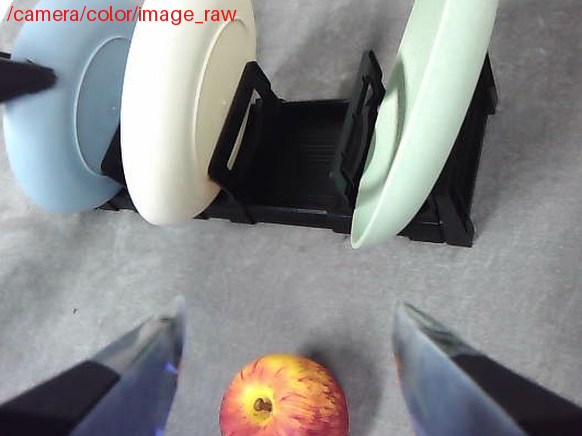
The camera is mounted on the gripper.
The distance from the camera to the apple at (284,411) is 27.1 centimeters.
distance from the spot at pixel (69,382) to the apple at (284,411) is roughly 20.3 centimeters
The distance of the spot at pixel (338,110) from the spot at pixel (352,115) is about 8.8 centimeters.
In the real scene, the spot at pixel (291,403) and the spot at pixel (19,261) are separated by 40.6 centimeters, point to point.
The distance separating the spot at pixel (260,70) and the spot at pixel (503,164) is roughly 20.1 centimeters.
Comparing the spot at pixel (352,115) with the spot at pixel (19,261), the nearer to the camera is the spot at pixel (352,115).
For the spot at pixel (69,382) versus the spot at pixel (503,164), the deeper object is the spot at pixel (503,164).
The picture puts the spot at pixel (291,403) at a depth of 27.2 centimeters.
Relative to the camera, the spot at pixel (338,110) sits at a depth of 41.8 centimeters.
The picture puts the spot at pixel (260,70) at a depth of 40.4 centimeters.
